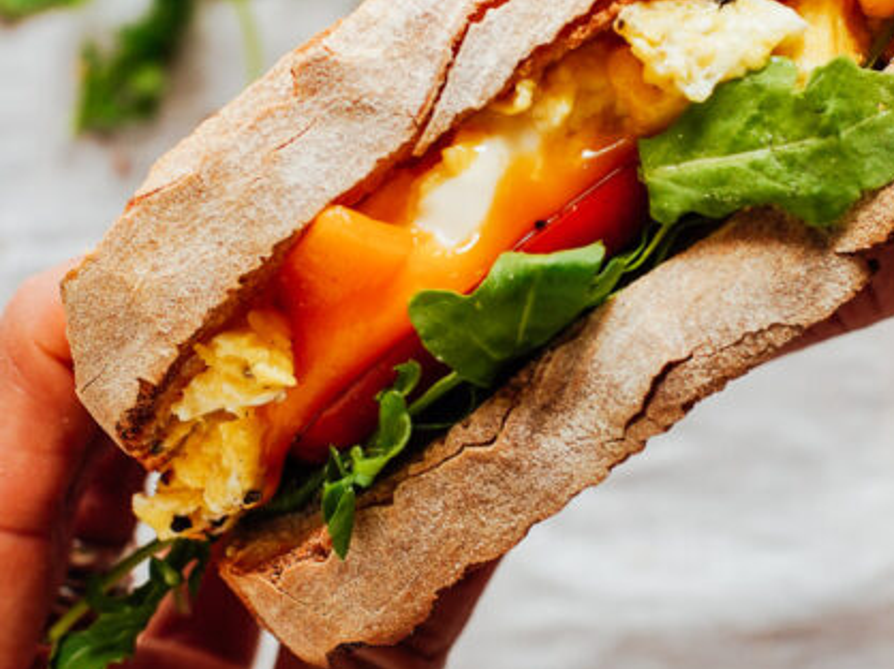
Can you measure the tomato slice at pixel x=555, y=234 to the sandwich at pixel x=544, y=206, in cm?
0.4cm

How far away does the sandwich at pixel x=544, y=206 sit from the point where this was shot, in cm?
23.0cm

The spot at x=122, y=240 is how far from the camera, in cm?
22.5cm

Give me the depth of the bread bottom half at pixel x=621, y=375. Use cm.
22.2cm

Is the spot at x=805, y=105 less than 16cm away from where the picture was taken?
Nope

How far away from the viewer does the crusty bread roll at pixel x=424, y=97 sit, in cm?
22.3cm

